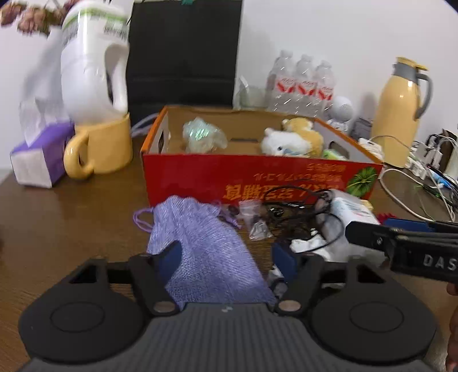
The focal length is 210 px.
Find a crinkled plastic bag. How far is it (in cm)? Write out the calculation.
Location: (200, 134)
Endpoints: (183, 138), (223, 132)
Size in the image = sqrt((223 - 183)^2 + (138 - 132)^2) = 40 px
Physical size: about 6.8 cm
Depth = focal length * physical size / size in the image = 210 * 6.8 / 40 = 35.7 cm
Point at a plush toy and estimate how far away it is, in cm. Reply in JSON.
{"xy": [291, 140], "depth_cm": 35.7}
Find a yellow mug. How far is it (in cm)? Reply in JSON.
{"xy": [100, 149], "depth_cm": 27.0}
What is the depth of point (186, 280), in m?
0.144
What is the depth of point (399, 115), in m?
0.397
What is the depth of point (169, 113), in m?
0.385
